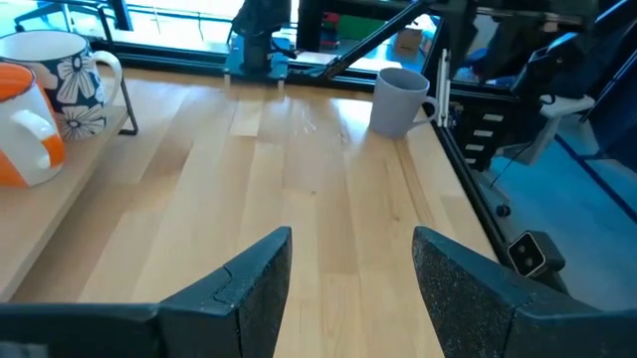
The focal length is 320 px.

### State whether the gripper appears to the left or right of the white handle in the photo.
right

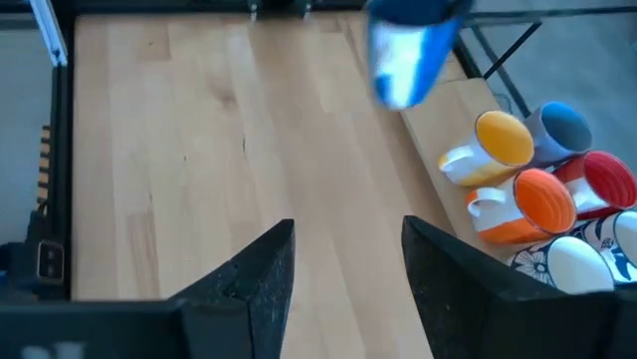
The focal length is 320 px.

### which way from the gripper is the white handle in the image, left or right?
right

